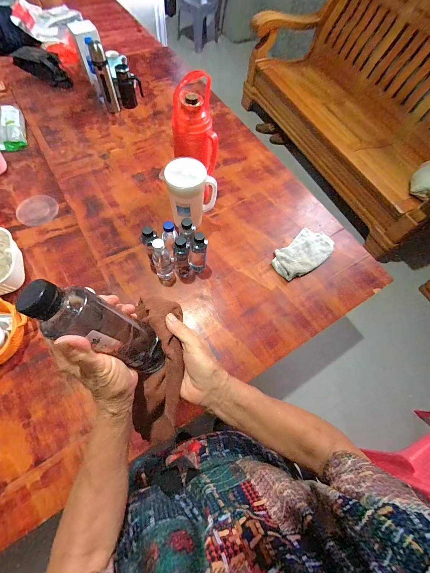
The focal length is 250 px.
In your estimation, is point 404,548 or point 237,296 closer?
point 404,548

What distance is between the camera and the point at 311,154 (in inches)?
67.47

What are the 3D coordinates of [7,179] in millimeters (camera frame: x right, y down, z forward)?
(-847, -437, 1008)

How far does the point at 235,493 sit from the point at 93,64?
1.49 meters

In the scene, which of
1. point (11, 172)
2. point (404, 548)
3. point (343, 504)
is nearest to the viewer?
point (404, 548)

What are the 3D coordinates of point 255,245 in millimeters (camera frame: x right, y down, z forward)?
(151, -154, 928)

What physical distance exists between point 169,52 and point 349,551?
210.0 centimetres

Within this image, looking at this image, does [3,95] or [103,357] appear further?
[3,95]

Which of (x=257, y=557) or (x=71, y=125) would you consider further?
(x=71, y=125)

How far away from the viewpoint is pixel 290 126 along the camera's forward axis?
1.76 m

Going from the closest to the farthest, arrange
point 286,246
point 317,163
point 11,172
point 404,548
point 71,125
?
point 404,548 < point 286,246 < point 11,172 < point 71,125 < point 317,163

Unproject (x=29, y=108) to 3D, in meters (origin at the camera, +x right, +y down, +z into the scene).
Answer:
(-0.865, -0.832, 1.153)

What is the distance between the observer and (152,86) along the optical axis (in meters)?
1.31

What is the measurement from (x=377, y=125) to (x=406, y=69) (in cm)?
36.5

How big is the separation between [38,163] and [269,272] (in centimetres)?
105.7

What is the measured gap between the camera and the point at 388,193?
1314mm

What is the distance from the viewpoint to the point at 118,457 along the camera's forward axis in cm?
27.5

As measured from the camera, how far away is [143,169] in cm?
104.5

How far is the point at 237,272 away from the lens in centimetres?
87.1

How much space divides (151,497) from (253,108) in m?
2.44

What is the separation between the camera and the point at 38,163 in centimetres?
103.9

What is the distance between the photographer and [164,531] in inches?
9.45

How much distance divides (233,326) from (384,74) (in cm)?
191.5
